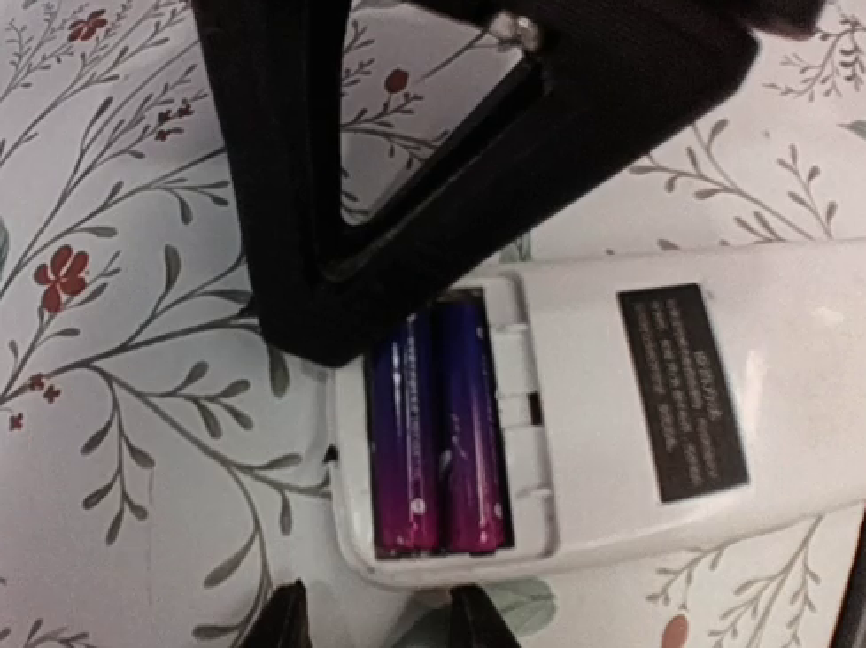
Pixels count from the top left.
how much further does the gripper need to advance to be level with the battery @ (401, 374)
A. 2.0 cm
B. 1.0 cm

A. 2.0 cm

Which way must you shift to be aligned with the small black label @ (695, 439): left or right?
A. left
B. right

B. right

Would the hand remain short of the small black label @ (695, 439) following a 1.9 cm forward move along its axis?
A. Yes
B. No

B. No

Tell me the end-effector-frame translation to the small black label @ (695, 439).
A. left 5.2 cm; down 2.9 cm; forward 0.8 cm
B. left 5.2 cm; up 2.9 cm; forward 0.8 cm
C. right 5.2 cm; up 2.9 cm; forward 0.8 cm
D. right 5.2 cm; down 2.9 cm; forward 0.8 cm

C. right 5.2 cm; up 2.9 cm; forward 0.8 cm

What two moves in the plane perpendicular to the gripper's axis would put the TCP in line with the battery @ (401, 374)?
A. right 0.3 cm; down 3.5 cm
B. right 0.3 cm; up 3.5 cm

B. right 0.3 cm; up 3.5 cm

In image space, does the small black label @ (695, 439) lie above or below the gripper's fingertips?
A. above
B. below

A. above

